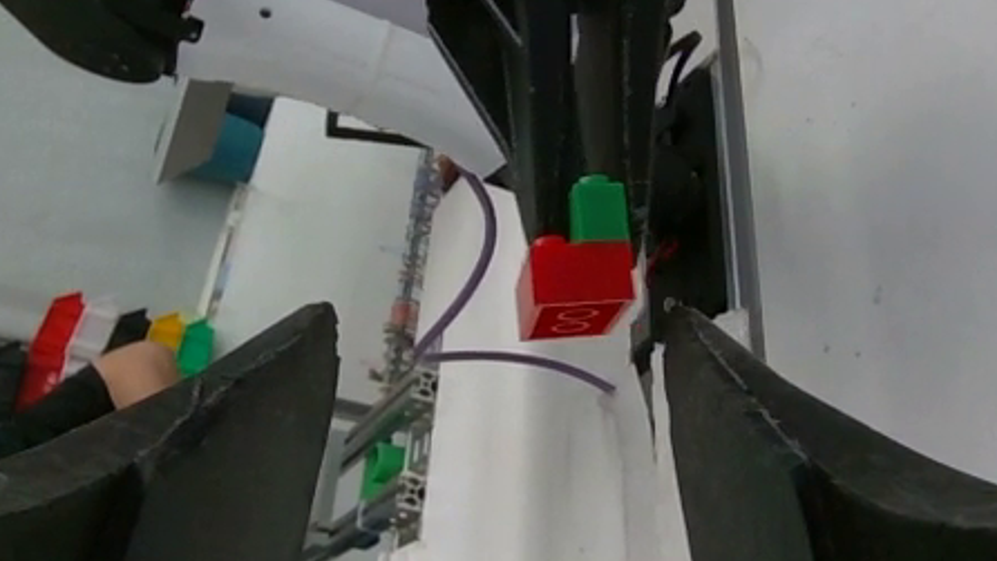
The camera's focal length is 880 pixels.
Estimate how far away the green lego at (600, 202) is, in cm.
14.9
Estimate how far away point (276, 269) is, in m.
2.547
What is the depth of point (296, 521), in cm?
12.1
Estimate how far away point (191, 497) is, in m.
0.085
